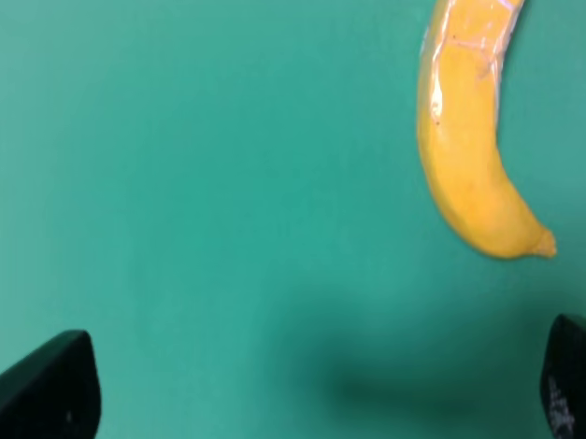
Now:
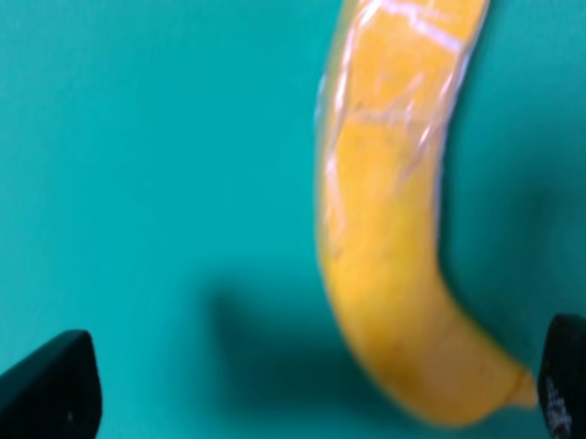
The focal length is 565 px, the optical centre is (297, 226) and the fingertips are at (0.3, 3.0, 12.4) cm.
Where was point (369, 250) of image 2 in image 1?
[456, 122]
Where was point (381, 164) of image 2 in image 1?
[465, 72]
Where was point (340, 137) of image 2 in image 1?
[442, 54]
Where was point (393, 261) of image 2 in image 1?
[470, 129]
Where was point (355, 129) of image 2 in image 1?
[451, 50]
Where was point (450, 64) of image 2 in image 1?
[507, 18]
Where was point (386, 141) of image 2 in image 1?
[468, 59]
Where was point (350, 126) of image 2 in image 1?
[448, 48]
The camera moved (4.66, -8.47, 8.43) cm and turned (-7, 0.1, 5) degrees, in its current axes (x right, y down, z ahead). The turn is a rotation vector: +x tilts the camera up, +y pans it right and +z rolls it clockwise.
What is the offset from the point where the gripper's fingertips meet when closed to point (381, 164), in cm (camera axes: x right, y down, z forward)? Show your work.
In image 1: (465, 72)
Lens distortion: small
With the camera's turn undone = (465, 72) rotated by (7, -0.1, -5) degrees = (454, -20)
Disparity in y = -20 − 164 = -184 px
Pixels from centre = -20 − 226 = -246 px
Depth = (focal length × move down − pixels from centre × move ahead) / disparity = (565 × (-8.47) − (-246) × 8.43) / (-184) = (-4785.55 − (-2073.78)) / (-184) = -2711.77 / (-184) = 14.7 cm
Right of the camera = (x − centre x) × depth / focal length = (381 − 297) × 14.7 / 565 = 2.2 cm
Down from the camera = (y − centre y) × depth / focal length = (164 − 226) × 14.7 / 565 = -1.6 cm
From the fingertips = (right, down, depth) − fingertips = (2.2, -1.6, 14.7) − (0.3, 3.0, 12.4) = (1.9, -4.6, 2.3) cm
Between the fingers? no
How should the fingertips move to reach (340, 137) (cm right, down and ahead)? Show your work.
In image 1: (442, 54)
Lens distortion: small
With the camera's turn undone = (442, 54) rotated by (7, -0.1, -5) degrees = (429, -37)
Disparity in y = -37 − 137 = -174 px
Pixels from centre = -37 − 226 = -263 px
Depth = (focal length × move down − pixels from centre × move ahead) / disparity = (565 × (-8.47) − (-263) × 8.43) / (-174) = (-4785.55 − (-2217.09)) / (-174) = -2568.46 / (-174) = 14.8 cm
Right of the camera = (x − centre x) × depth / focal length = (340 − 297) × 14.8 / 565 = 1.1 cm
Down from the camera = (y − centre y) × depth / focal length = (137 − 226) × 14.8 / 565 = -2.3 cm
From the fingertips = (right, down, depth) − fingertips = (1.1, -2.3, 14.8) − (0.3, 3.0, 12.4) = (0.8, -5.3, 2.4) cm
Between the fingers? no
